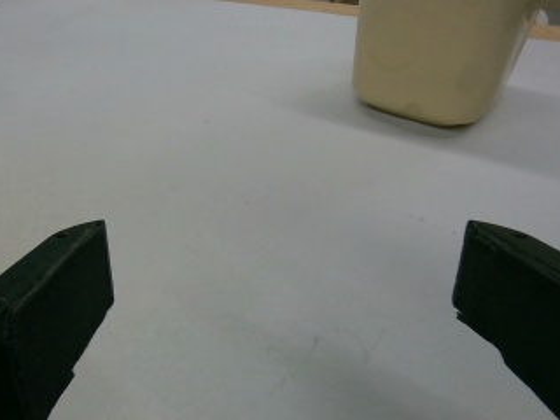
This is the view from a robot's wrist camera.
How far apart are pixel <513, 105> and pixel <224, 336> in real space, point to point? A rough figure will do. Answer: 9 in
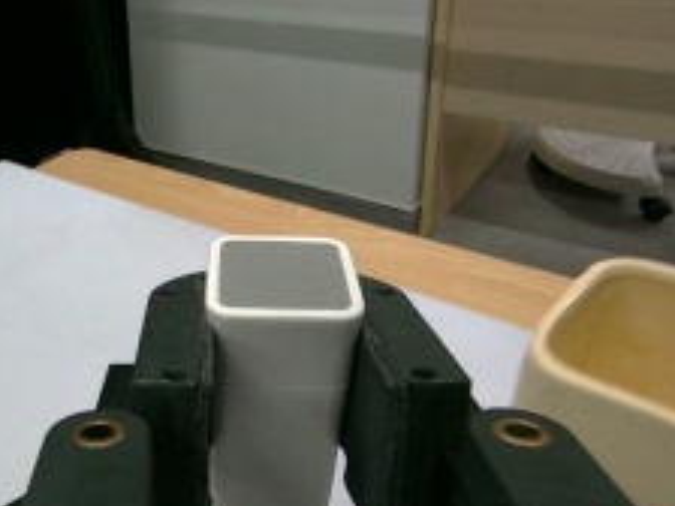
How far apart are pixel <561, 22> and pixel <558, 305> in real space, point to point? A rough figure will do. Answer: 48 in
